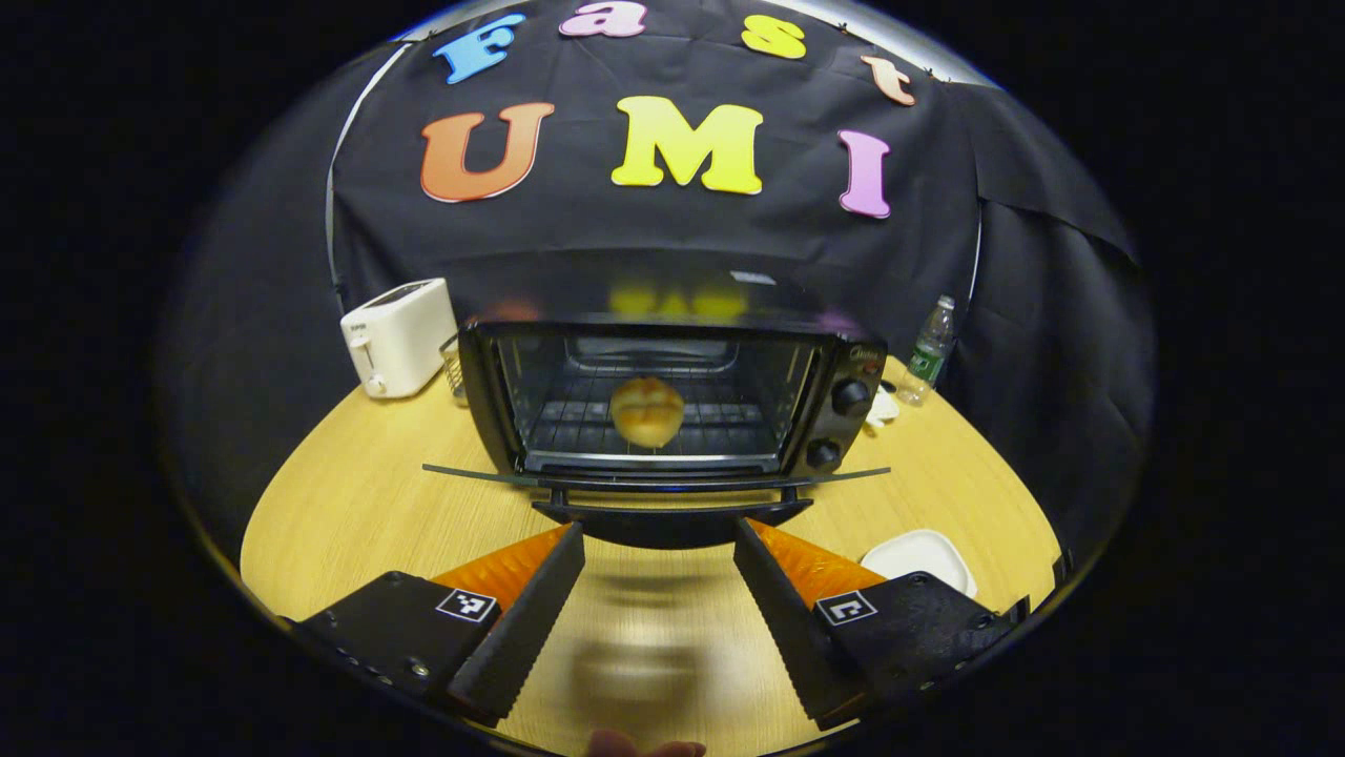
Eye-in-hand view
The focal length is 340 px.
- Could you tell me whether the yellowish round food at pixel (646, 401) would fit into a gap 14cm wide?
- Yes
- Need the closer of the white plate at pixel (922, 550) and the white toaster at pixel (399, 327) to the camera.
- Going with the white plate.
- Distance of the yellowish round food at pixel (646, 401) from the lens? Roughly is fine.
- It's 11in away.
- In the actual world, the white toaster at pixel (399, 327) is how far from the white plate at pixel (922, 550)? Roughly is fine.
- I'd say 28in.
